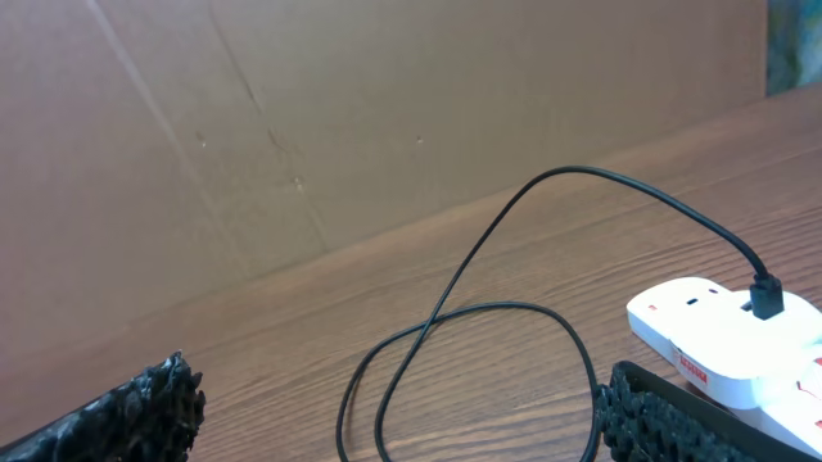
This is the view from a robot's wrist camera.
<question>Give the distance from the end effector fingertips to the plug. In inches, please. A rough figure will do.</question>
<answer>9</answer>
